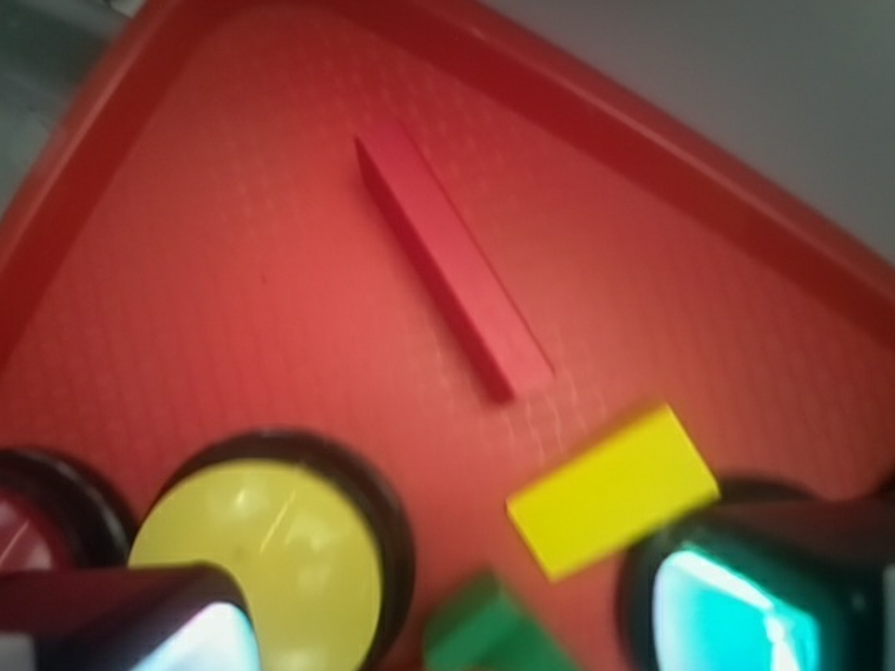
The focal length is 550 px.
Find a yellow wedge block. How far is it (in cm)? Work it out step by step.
Pixel: (642, 477)
Opposite edges: (528, 544), (695, 449)
Span in pixels = sqrt((695 - 528)**2 + (544 - 449)**2) = 192 px
Physical span ~ 6.0 cm
Depth = focal length * physical span / span in pixels = 550 * 6.0 / 192 = 17.2 cm
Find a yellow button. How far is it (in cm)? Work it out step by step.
Pixel: (277, 525)
Opposite edges: (191, 476), (359, 668)
Span in pixels = sqrt((359 - 191)**2 + (668 - 476)**2) = 255 px
Physical span ~ 6.9 cm
Depth = focal length * physical span / span in pixels = 550 * 6.9 / 255 = 14.9 cm
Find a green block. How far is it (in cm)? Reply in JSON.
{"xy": [481, 632], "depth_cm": 14.9}
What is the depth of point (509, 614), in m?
0.150
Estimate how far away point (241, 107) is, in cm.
18.1
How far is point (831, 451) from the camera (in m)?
0.189
